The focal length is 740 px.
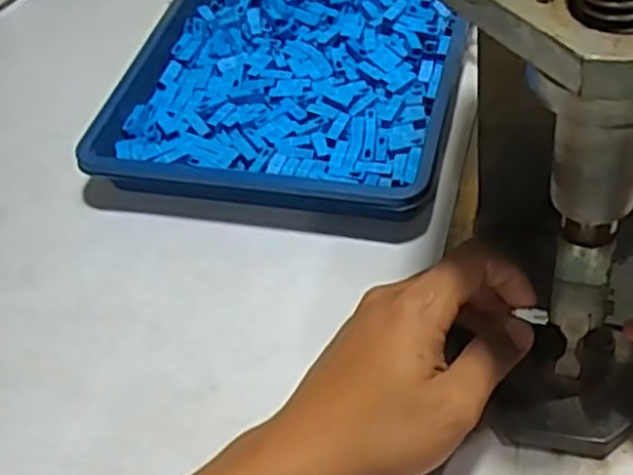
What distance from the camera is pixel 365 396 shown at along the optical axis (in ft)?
1.00

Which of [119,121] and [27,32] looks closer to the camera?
[119,121]

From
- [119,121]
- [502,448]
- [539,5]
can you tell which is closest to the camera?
[539,5]

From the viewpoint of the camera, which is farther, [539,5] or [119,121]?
[119,121]

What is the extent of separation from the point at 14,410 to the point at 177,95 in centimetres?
25.3

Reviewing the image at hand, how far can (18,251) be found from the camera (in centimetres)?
51.7

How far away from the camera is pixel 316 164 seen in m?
0.50

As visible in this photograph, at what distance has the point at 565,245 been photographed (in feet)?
0.99

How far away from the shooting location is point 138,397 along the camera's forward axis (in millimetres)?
420

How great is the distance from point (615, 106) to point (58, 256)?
1.279ft

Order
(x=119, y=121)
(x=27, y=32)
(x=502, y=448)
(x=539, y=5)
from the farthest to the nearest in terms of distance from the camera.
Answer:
(x=27, y=32) > (x=119, y=121) > (x=502, y=448) > (x=539, y=5)

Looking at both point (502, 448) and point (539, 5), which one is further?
point (502, 448)

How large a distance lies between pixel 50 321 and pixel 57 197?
0.11m

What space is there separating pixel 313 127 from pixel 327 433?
271 mm

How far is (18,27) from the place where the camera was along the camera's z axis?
2.241 ft

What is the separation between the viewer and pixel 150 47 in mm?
579

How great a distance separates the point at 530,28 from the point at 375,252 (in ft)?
0.84

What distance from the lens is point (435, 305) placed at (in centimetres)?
32.0

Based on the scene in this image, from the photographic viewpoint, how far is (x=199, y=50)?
59.1 cm

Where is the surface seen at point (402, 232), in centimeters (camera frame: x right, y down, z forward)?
(5.7, -0.2, 47.3)

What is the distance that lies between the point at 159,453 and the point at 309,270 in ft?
0.47

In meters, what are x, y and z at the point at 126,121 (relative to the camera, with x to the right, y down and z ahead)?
(-0.130, -0.079, 0.544)

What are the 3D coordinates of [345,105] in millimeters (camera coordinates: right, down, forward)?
(23, -91, 527)
